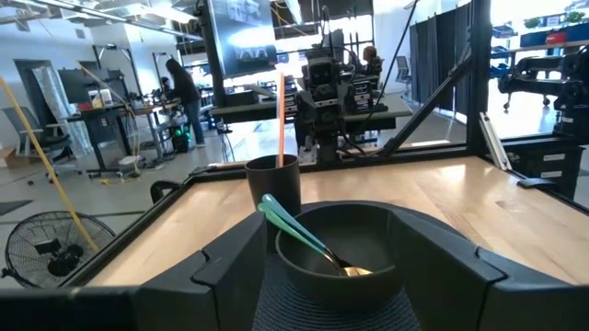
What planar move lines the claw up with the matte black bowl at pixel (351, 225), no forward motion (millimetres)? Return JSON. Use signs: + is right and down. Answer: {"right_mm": 58, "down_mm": 144}
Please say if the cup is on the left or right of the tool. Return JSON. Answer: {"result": "left"}
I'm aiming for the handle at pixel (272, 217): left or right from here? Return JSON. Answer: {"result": "left"}
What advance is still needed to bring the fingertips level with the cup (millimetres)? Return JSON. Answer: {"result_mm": 307}
